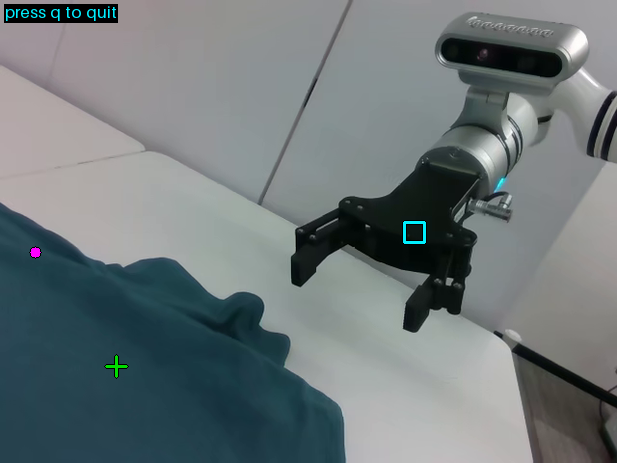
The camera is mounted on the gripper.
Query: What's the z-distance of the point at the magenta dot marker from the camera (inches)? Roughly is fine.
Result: 19 in.
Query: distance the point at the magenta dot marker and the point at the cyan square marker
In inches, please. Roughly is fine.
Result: 12 in.
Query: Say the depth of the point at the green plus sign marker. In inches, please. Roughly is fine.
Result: 16 in.
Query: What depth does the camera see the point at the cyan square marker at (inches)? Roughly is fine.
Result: 14 in.
